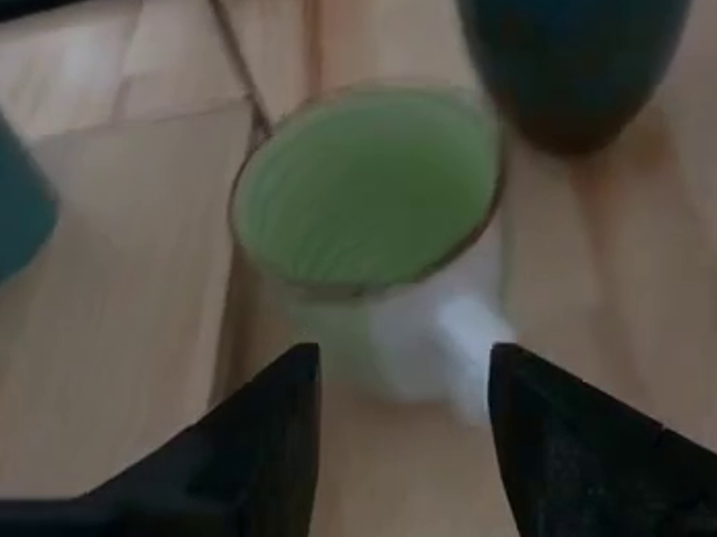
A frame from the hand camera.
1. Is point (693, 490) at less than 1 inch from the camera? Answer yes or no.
no
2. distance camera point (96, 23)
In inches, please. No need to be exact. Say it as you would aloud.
twenty inches
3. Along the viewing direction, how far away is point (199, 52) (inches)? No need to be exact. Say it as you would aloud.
eighteen inches
